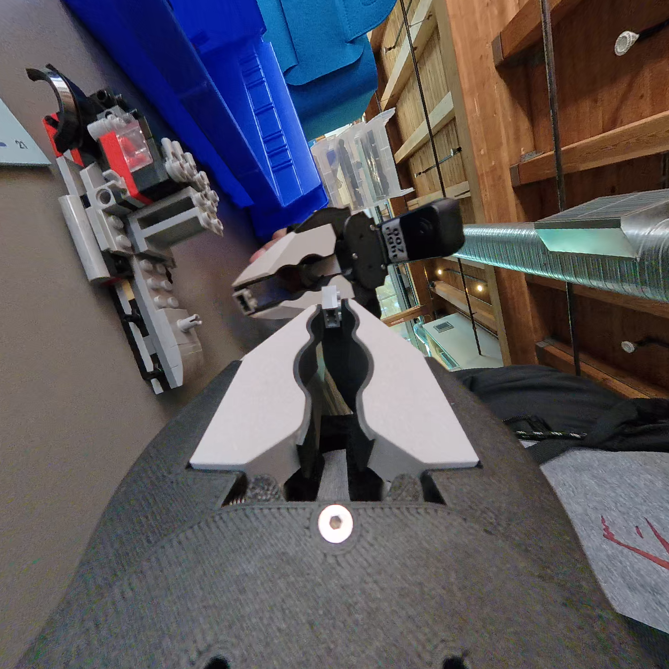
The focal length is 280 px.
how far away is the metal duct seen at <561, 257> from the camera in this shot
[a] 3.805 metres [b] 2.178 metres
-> [b] 2.178 metres
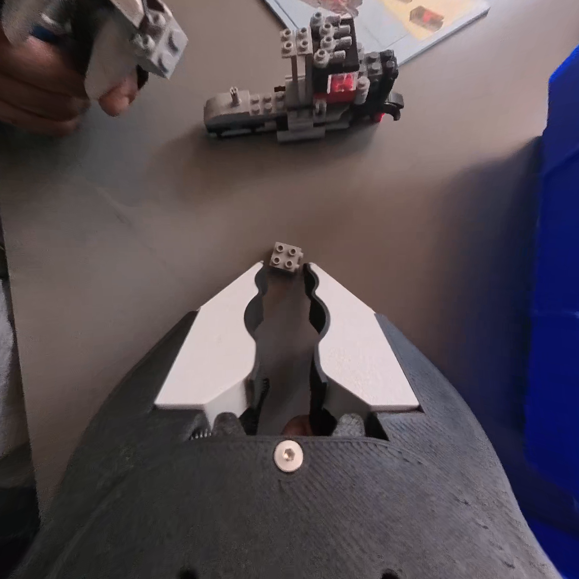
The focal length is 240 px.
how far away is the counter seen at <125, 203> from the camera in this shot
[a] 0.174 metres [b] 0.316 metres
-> [a] 0.174 metres
